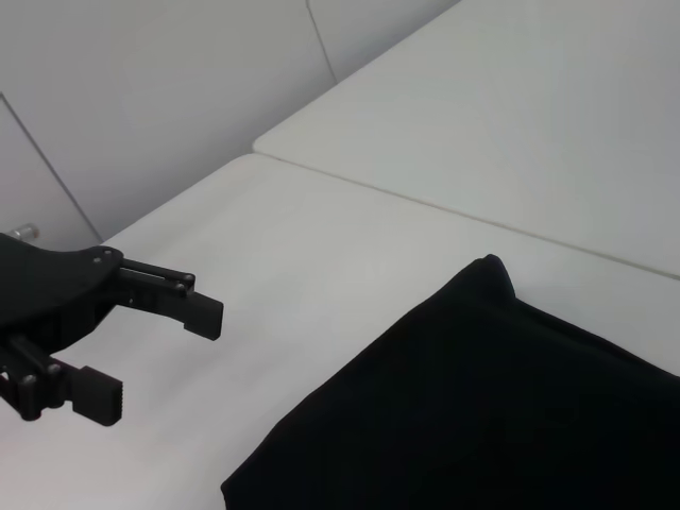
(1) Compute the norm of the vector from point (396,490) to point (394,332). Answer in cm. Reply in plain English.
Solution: I get 12.1 cm.
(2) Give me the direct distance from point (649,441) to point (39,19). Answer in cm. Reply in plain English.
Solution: Around 68.5 cm, point to point.
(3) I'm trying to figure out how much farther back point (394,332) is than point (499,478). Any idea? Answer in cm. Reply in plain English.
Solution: About 10.8 cm.
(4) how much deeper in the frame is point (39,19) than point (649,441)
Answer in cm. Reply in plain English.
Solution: 35.5 cm.
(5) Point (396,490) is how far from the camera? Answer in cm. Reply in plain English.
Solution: 35.4 cm or so.
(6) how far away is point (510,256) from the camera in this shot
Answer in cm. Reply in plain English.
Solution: It's roughly 47.5 cm from the lens.
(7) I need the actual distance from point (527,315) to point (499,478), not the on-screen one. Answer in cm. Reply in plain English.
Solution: Approximately 12.0 cm.
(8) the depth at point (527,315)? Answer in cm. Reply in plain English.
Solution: I'd say 42.3 cm.
